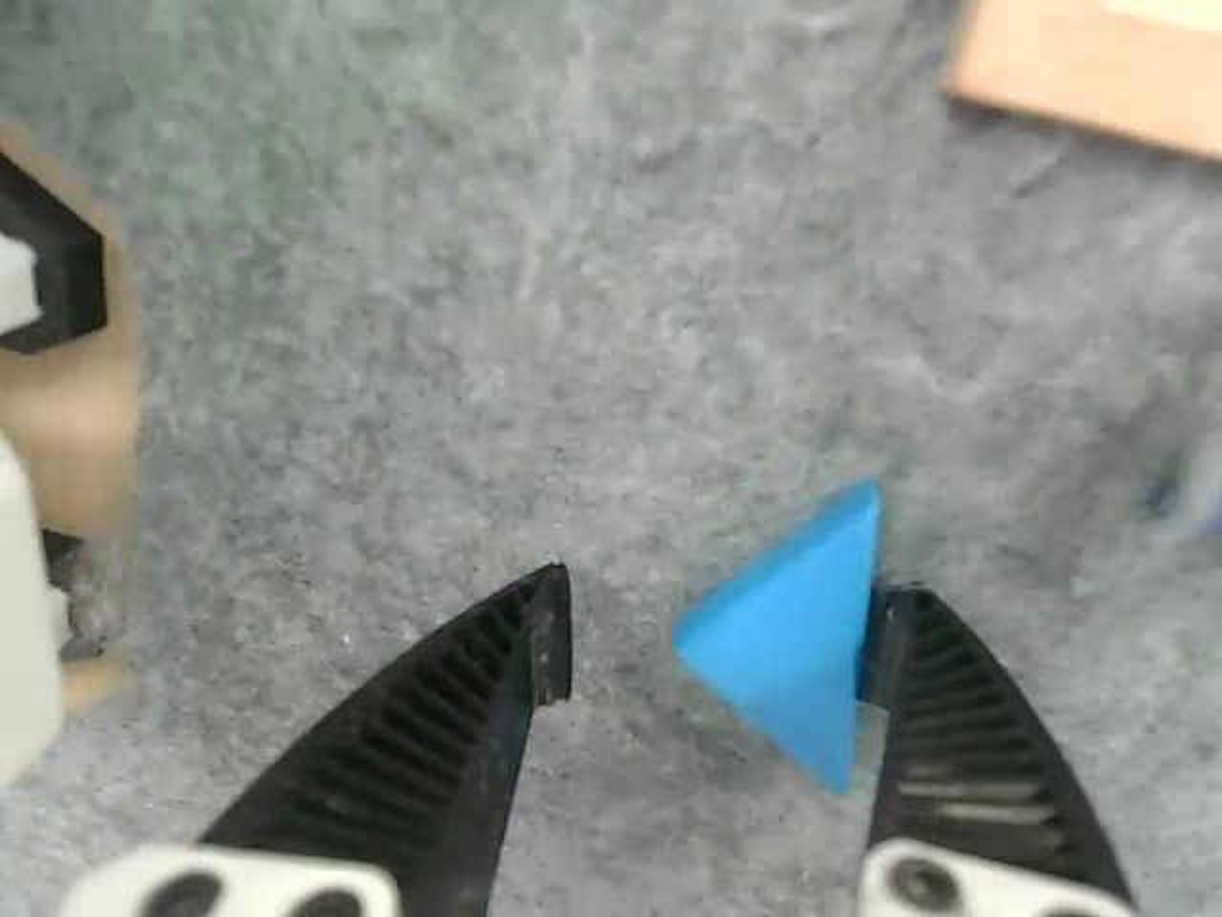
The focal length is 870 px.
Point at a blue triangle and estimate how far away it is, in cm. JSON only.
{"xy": [793, 640], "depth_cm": 11.9}
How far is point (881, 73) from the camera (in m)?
0.093
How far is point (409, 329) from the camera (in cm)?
11.1
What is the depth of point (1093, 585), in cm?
12.0
